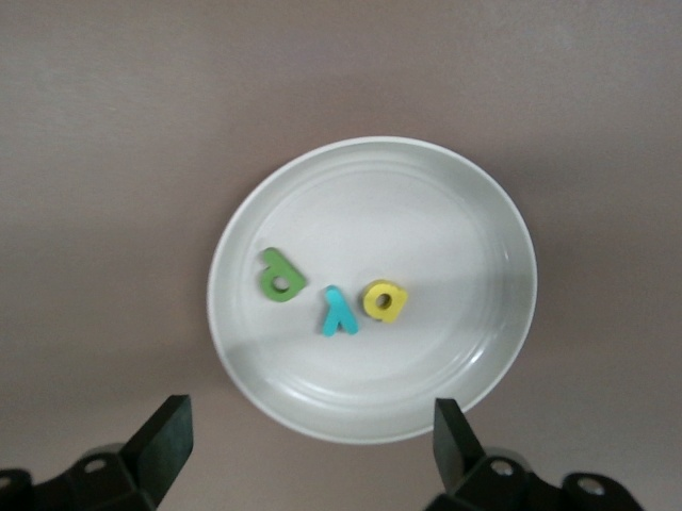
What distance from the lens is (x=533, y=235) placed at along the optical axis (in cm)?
27.0

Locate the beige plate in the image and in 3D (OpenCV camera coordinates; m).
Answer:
[469, 203], at (0.076, -0.032, 0.248)

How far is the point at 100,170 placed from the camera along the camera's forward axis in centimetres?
23.7

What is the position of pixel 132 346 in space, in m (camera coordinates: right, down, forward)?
(-0.139, 0.059, 0.270)

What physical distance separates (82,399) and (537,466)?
0.344 metres

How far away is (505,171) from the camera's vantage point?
10.10 inches

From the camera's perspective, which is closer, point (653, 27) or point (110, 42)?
point (110, 42)

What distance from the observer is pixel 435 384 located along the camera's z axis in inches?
11.30

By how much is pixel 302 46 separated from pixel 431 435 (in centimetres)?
28.0

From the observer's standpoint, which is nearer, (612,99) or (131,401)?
(612,99)

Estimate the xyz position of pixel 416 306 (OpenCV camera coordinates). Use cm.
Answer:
(4.8, 3.3, 27.4)

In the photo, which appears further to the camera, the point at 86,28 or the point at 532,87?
the point at 532,87

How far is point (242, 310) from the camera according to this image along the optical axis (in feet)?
0.839

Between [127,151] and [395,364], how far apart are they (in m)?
0.216

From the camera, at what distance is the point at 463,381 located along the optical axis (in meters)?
0.281

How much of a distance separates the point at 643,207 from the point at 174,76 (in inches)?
11.92

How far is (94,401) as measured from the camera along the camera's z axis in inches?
11.00

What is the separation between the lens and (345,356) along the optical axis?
0.280 metres
